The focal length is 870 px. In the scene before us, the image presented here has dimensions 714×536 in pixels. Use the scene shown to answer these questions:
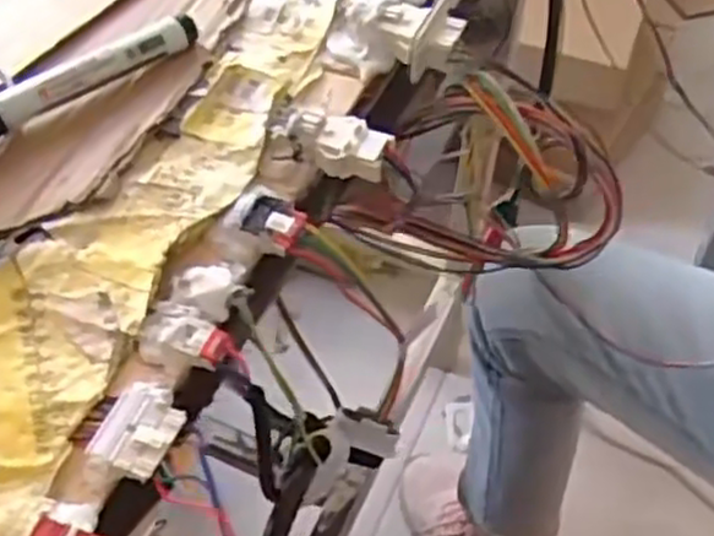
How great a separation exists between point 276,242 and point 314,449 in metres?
0.141

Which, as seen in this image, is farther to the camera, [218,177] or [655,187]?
[655,187]

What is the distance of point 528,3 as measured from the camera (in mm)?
605

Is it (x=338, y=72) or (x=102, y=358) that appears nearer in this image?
(x=102, y=358)

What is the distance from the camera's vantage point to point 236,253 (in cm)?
36.5

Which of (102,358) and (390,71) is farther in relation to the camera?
(390,71)

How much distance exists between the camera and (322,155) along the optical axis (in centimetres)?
37.9

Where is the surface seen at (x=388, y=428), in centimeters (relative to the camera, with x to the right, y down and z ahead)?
(1.9, 9.2, 50.0)

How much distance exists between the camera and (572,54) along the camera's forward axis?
1.109 metres

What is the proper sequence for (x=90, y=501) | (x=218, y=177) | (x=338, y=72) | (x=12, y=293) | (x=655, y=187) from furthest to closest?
(x=655, y=187) → (x=338, y=72) → (x=218, y=177) → (x=12, y=293) → (x=90, y=501)

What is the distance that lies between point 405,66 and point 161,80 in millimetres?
119

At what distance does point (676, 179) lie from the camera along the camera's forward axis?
1.355 metres

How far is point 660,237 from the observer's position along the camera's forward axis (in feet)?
4.513

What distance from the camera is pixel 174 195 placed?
0.378 m

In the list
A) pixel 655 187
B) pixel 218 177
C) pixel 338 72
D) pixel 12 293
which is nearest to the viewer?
pixel 12 293

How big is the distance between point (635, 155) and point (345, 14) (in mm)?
1004

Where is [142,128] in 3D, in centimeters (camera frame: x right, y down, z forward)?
(-9.6, -6.3, 39.9)

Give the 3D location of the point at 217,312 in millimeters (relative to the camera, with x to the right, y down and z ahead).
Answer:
(-55, 17, 351)

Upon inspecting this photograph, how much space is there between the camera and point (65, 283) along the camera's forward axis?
353 millimetres

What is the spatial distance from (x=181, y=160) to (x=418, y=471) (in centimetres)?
77.7

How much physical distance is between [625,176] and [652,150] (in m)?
0.057

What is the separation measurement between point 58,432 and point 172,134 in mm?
145

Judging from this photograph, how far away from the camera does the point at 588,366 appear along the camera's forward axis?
72.3cm
